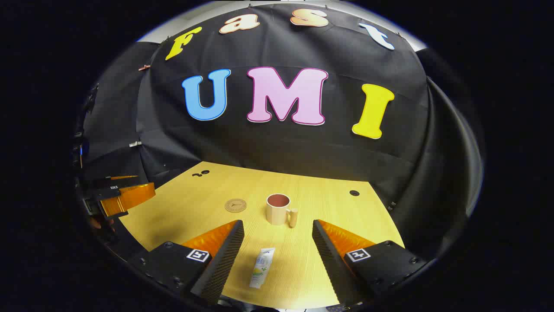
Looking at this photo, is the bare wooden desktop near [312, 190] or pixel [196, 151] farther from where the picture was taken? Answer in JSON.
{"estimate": "pixel [196, 151]"}
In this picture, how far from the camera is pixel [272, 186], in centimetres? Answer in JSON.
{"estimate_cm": 63.6}
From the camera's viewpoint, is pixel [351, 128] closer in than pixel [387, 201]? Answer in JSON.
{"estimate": true}
